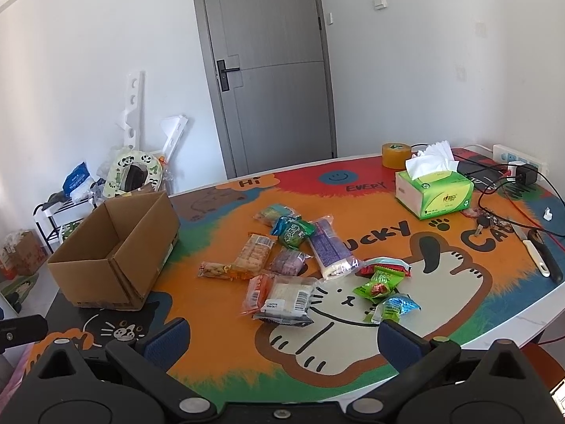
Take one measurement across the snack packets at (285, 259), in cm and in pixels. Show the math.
Real span ≈ 3.9 cm
Edge pixels: (277, 254), (300, 271)
Span in pixels = √((300 - 277)² + (271 - 254)²) = 29 px
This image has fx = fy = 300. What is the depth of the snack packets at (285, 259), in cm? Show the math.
Depth = focal length × real span / span in pixels = 300 × 3.9 / 29 = 40.3 cm
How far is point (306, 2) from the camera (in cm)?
146.0
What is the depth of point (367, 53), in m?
1.228
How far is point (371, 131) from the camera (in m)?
1.501
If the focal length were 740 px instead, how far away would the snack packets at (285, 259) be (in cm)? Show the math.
Depth = focal length × real span / span in pixels = 740 × 3.9 / 29 = 99.5 cm
